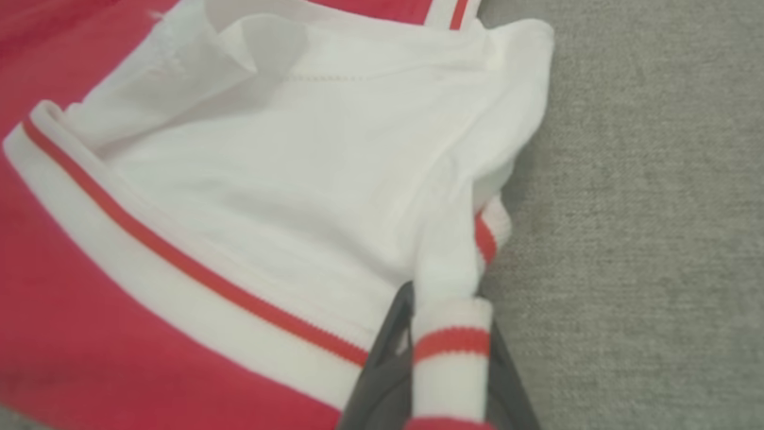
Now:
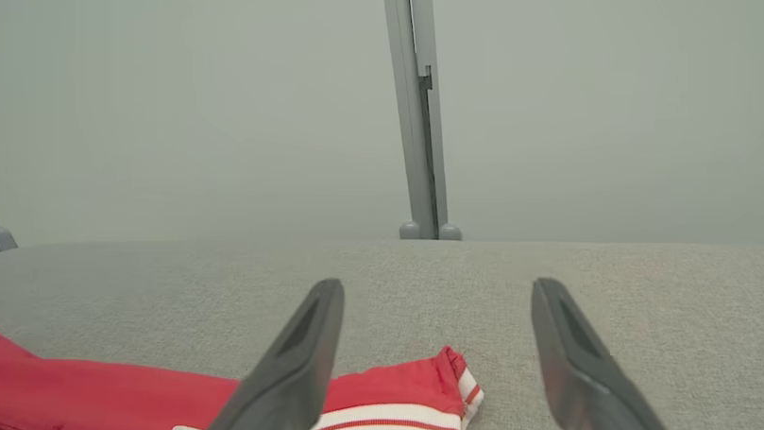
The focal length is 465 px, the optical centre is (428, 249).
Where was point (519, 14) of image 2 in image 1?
out of view
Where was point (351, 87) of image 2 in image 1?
out of view
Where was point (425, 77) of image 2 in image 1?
out of view
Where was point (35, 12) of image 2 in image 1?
out of view
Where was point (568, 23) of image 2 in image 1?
out of view
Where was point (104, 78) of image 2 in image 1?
out of view
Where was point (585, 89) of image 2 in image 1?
out of view
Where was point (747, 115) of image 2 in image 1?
out of view
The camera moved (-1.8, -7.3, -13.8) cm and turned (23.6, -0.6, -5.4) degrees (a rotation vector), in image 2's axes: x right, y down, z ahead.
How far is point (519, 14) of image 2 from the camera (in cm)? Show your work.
Same point in image 1: out of view, so can't triangulate
Estimated depth ≈ 63.7 cm
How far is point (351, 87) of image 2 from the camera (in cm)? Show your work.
Same point in image 1: out of view, so can't triangulate
Estimated depth ≈ 74.2 cm
